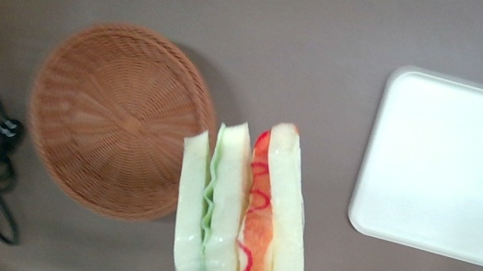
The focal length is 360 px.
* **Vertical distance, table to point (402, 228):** 0 millimetres.
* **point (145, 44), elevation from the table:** 43 millimetres.
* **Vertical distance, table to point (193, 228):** 441 millimetres.
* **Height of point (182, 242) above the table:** 445 millimetres.
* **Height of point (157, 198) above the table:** 32 millimetres.
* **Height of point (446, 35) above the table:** 0 millimetres.
